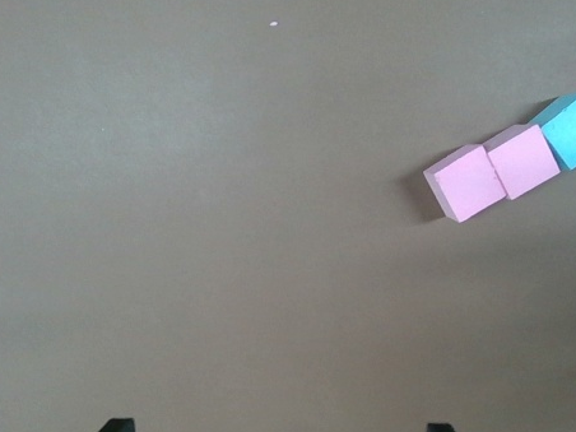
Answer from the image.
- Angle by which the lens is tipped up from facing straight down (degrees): 9
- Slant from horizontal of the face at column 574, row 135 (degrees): 0
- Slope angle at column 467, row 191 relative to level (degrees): 1
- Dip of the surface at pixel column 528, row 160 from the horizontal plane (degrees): 1
